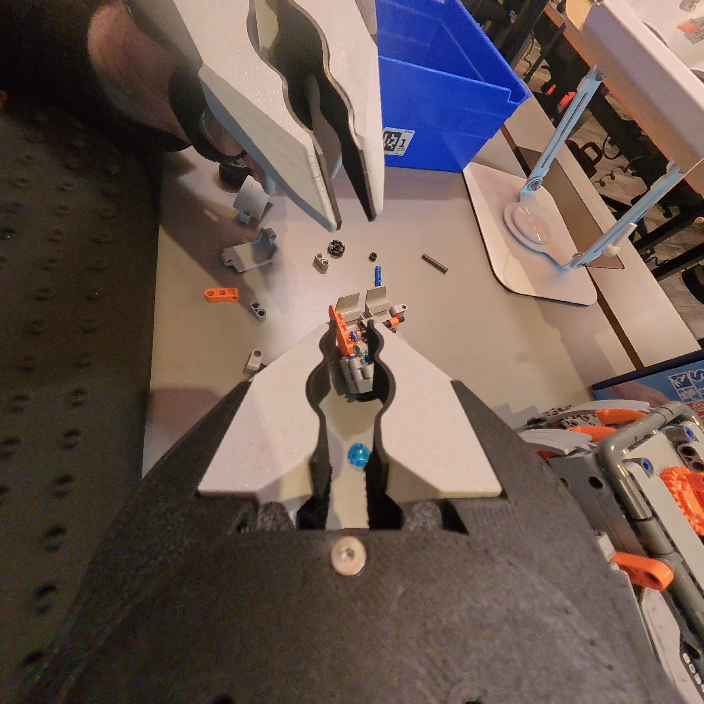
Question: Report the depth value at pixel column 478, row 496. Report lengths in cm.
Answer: 6.3 cm

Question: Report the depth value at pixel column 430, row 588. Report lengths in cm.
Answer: 4.6 cm

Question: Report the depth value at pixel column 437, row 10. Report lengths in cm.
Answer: 39.5 cm

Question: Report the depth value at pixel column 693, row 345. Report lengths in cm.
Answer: 42.4 cm

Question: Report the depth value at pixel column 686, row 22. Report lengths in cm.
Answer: 23.5 cm

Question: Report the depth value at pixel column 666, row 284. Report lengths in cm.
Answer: 218.6 cm

